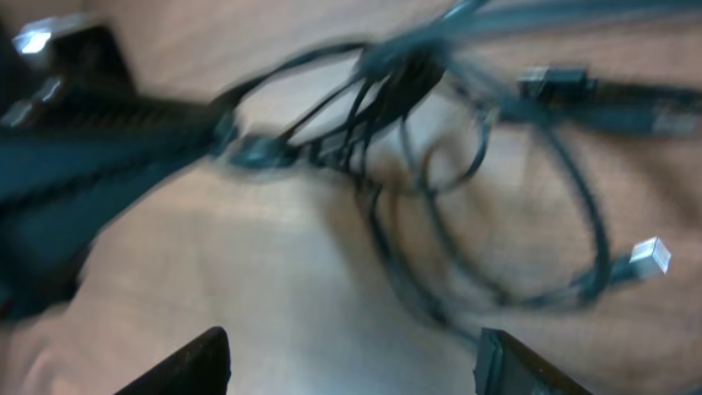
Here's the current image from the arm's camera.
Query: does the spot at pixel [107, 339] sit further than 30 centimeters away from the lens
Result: yep
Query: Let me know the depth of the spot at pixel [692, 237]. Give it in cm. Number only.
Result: 14.3
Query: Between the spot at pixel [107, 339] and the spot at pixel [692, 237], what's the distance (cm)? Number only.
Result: 49.3
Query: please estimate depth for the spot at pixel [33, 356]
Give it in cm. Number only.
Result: 54.4
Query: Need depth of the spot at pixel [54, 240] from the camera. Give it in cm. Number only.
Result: 12.7
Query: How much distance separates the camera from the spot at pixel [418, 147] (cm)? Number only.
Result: 22.3
